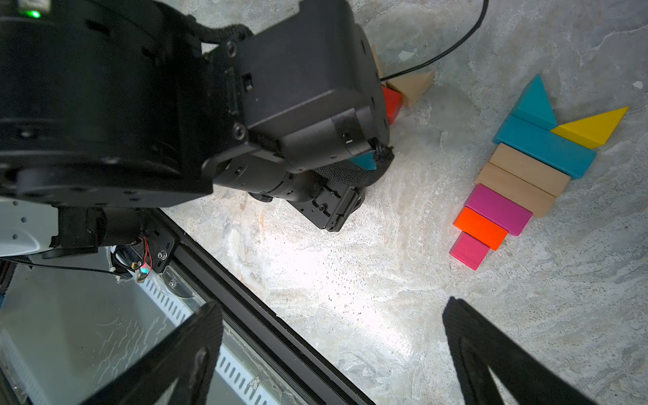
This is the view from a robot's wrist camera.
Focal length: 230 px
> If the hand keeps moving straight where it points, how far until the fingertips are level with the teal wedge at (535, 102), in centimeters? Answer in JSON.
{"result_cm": 20.7}
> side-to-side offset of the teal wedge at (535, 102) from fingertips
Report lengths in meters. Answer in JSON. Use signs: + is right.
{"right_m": 0.223}
